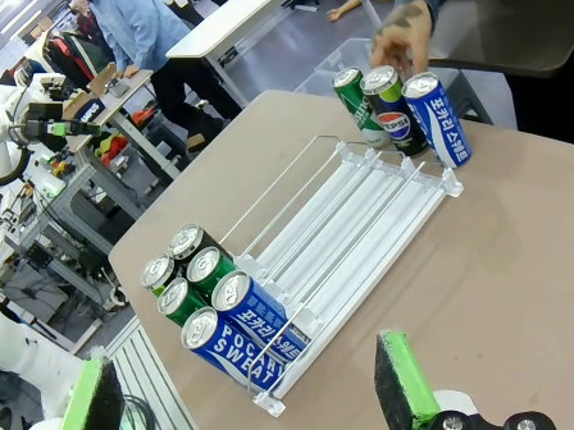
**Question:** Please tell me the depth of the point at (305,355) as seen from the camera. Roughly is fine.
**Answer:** about 0.6 meters

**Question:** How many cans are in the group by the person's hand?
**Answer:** Three cans.

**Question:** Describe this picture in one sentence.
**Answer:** Drink cans stand at two ends of a white rack with clear rails on a tan table, with a person's hand reaching for the far group and a cluttered workspace in the background.

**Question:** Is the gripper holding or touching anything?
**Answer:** No, its green-edged fingers are open and empty.

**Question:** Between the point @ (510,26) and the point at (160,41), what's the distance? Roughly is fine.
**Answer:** about 2.1 meters

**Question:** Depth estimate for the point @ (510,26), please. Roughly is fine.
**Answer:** about 0.6 meters

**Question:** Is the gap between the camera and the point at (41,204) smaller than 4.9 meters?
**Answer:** yes

